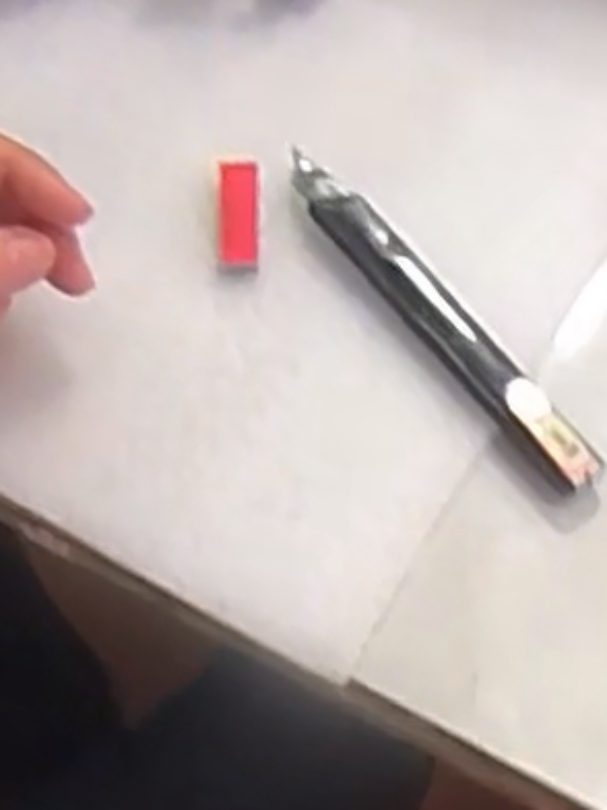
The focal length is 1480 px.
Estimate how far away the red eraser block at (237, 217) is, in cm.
45.3
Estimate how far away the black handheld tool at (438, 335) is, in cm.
44.0
